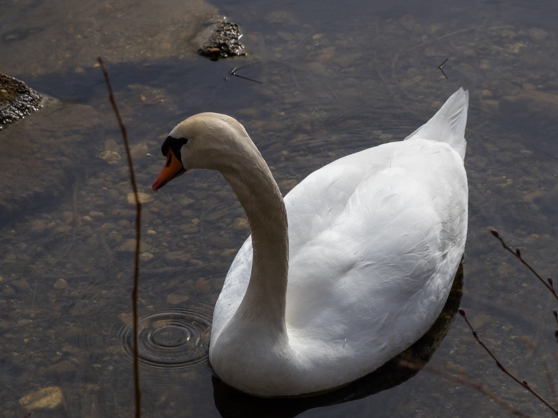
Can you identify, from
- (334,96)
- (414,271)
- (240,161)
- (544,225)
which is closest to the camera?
(240,161)

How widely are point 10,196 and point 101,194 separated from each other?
0.74 m

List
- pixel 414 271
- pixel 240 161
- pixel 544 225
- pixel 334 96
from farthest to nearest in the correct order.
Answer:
pixel 334 96
pixel 544 225
pixel 414 271
pixel 240 161

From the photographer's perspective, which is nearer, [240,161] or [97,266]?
[240,161]

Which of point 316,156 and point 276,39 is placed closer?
point 316,156

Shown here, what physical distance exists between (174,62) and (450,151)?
11.1 ft

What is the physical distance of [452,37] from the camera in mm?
9435

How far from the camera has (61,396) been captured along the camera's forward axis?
229 inches

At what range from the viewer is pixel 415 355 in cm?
619

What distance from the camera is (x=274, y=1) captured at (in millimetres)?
10137

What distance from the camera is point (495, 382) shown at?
5946 mm

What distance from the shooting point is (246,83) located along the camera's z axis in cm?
884

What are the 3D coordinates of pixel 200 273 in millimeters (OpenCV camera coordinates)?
(-584, 479, 6820)

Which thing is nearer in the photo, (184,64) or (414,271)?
(414,271)

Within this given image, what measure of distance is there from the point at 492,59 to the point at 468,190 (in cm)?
221

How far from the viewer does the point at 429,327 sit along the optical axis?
6.28 m

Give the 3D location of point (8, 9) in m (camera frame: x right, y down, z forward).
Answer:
(-2.97, -2.19, 10.20)

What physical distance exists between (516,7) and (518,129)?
2.35 m

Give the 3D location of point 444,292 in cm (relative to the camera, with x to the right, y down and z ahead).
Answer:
(114, 58, 628)

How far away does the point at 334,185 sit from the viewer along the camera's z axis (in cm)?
644

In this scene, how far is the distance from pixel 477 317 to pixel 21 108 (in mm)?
4716

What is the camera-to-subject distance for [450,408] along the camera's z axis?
5.76 meters

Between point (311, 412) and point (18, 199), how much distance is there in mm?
3221
